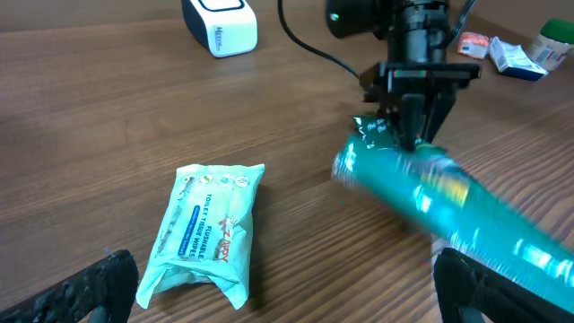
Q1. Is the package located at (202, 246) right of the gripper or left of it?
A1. Left, as far as I can tell.

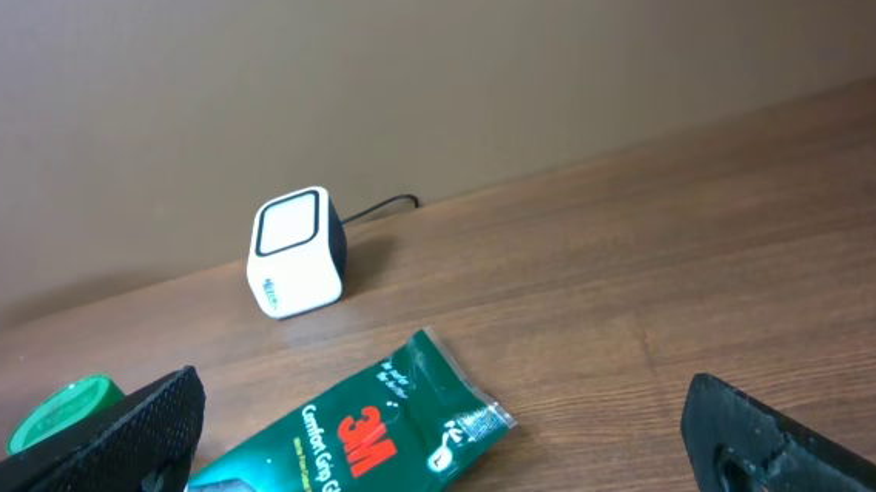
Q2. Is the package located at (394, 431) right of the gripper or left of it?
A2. Left, as far as I can tell.

